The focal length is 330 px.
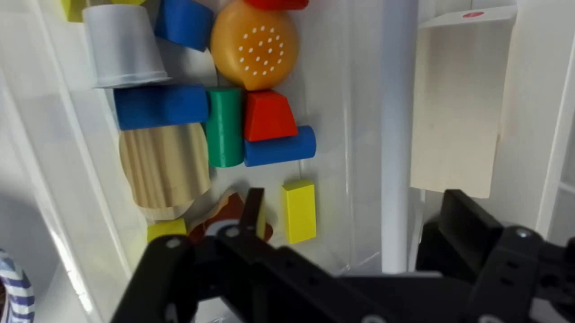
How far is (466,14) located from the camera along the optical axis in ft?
1.017

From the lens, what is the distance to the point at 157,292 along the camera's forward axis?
8.6cm

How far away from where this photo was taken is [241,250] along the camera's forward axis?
104 mm

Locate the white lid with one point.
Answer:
[398, 134]

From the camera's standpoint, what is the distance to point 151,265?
9.6 centimetres

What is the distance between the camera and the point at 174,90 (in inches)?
9.16

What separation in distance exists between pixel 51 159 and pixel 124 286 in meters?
0.132

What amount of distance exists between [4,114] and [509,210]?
0.468m

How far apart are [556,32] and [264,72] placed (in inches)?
9.99

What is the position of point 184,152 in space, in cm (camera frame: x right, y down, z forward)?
(-8.5, -0.8, 26.4)

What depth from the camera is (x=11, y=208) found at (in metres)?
0.246

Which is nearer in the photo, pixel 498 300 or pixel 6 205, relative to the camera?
pixel 498 300

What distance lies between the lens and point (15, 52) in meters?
0.217

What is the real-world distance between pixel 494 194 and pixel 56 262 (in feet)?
1.438

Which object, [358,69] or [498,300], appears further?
[358,69]

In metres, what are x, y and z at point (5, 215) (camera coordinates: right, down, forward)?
(-0.212, 0.039, 0.245)

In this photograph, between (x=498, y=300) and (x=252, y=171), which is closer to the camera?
(x=498, y=300)

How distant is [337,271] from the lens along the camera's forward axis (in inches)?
15.35
